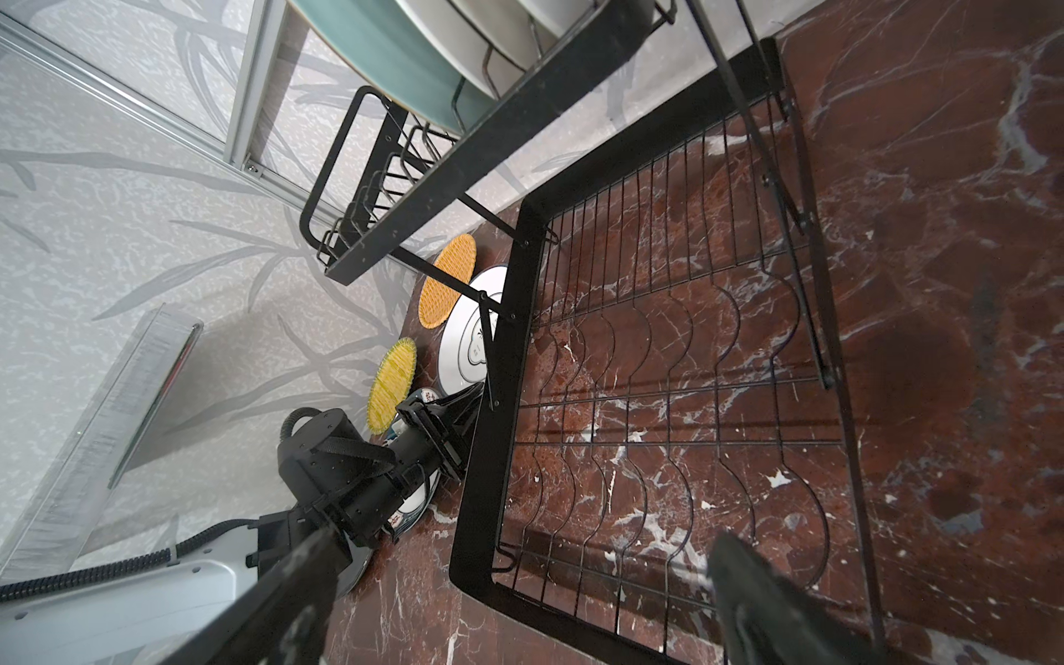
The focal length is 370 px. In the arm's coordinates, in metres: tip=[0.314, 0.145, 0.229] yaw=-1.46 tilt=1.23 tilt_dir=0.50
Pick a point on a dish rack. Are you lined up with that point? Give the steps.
Dish rack: pixel (666, 419)
Going straight down, the gripper lands at: (794, 582)
Error right in the picture ≈ -0.055 m
Error up in the picture ≈ 0.110 m
Picture right, in the arm's axes = (cos(yaw), sin(yaw)) = (cos(-1.46), sin(-1.46)) = (0.111, -0.994)
Picture up, in the arm's axes = (-sin(yaw), cos(yaw)) = (0.994, 0.111)
Move = error right * picture right + error up * picture up = -0.055 * (0.111, -0.994) + 0.110 * (0.994, 0.111) = (0.103, 0.067) m
New position = tip + move = (0.314, 0.145) + (0.103, 0.067) = (0.417, 0.212) m
Distance to move = sqrt(0.103^2 + 0.067^2) = 0.123 m
Lined up (within 0.02 m)? 0.123 >= 0.02, so no
